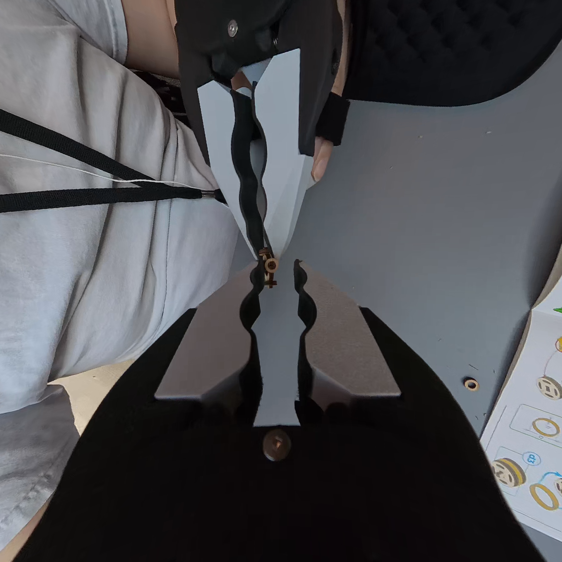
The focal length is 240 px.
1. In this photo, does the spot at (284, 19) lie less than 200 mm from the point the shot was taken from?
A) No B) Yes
B
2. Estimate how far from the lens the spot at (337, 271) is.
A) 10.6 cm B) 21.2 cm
B
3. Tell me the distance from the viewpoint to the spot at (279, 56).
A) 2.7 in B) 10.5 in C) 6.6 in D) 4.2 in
D
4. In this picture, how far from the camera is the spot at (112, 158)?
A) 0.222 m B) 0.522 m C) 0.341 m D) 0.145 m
A
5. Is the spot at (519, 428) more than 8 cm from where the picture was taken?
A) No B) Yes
B
